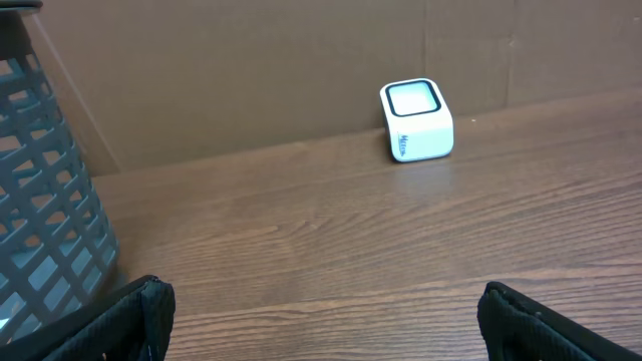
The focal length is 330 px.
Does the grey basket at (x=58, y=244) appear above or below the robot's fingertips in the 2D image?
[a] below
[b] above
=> [b]
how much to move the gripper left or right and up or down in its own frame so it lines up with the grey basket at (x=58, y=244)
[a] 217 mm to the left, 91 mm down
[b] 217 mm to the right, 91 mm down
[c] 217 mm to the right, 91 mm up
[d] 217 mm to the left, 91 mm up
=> [a]
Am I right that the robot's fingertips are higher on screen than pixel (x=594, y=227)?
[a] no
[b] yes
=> [a]
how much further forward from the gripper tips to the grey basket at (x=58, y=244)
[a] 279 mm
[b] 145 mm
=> [b]
